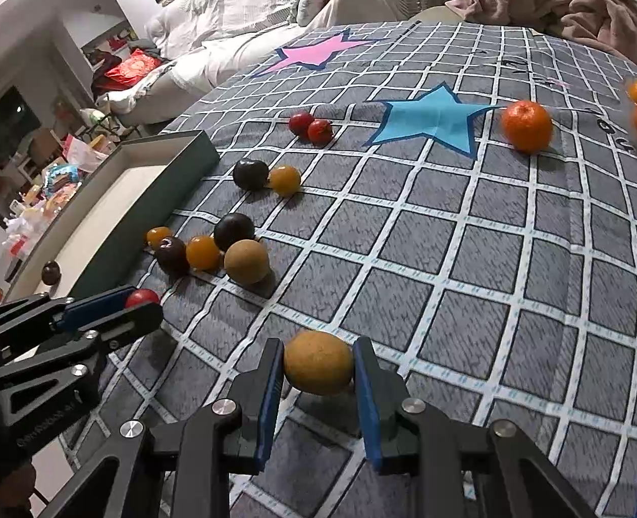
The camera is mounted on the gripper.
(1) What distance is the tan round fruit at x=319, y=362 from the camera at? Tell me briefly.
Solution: 4.0 inches.
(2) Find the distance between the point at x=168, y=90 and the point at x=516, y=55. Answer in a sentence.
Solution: My estimate is 72.6 inches.
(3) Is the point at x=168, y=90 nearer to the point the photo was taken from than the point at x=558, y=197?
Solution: No
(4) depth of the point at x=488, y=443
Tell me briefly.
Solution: Close to 2.3 inches.
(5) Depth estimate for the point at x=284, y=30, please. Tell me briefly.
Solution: Roughly 40.0 inches.
